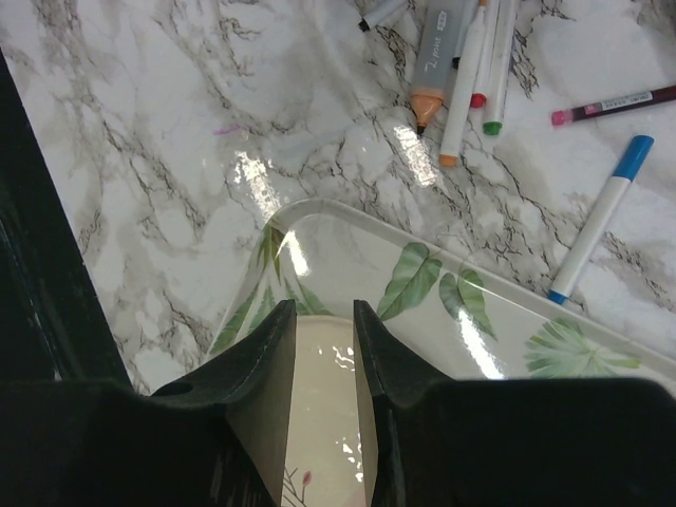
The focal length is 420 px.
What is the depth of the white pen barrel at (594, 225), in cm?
27.4
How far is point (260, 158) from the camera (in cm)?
32.2
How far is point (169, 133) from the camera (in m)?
0.33
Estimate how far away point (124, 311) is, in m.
0.35
